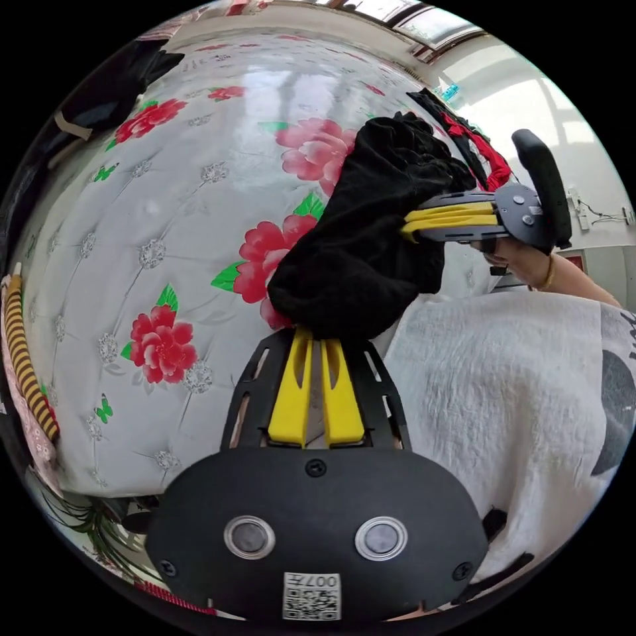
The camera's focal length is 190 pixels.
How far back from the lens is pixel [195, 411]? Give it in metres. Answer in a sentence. The camera sees pixel [195, 411] at a depth of 0.174 metres.
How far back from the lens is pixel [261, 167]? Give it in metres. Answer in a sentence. The camera sees pixel [261, 167] at a depth of 0.202 metres.
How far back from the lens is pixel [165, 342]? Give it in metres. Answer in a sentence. The camera sees pixel [165, 342] at a depth of 0.170 metres.
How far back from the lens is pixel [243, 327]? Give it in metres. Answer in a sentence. The camera sees pixel [243, 327] at a depth of 0.201 metres.
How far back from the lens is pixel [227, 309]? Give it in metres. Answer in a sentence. The camera sees pixel [227, 309] at a depth of 0.196 metres.
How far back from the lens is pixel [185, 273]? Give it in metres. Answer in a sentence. The camera sees pixel [185, 273] at a depth of 0.179 metres.
